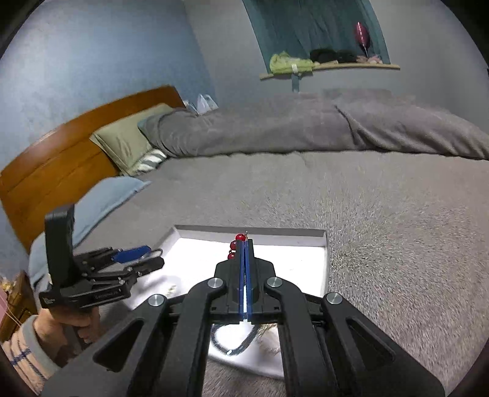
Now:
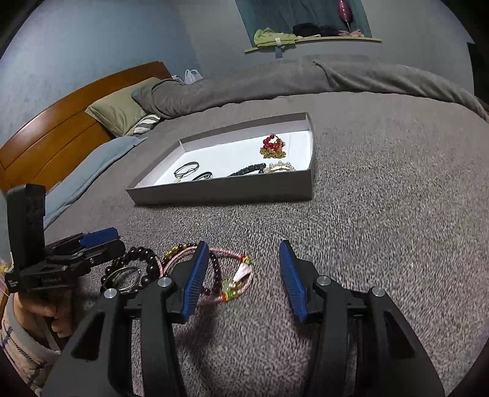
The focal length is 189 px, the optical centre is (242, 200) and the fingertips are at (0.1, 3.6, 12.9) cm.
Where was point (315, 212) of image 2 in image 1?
out of view
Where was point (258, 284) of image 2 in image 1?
out of view
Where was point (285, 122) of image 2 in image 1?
[299, 236]
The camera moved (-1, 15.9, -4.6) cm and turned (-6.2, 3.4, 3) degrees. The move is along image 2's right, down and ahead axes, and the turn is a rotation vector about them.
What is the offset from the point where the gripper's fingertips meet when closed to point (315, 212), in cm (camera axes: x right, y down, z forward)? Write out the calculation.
Match in image 1: out of view, so can't triangulate
Depth by eye ≈ 16.4 cm
Right of the camera ≈ 6.7 cm
Down from the camera ≈ 1.1 cm
From the fingertips = (right, down, depth) - fingertips = (6.7, 1.1, 16.4) - (0.1, 3.6, 12.9) = (6.6, -2.5, 3.5) cm
Between the fingers? no
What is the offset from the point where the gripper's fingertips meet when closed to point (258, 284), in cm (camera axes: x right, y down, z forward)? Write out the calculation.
Match in image 1: out of view, so can't triangulate
Depth by eye ≈ 12.6 cm
Right of the camera ≈ 1.2 cm
Down from the camera ≈ 6.1 cm
From the fingertips = (right, down, depth) - fingertips = (1.2, 6.1, 12.6) - (0.1, 3.6, 12.9) = (1.1, 2.5, -0.3) cm
Between the fingers? no
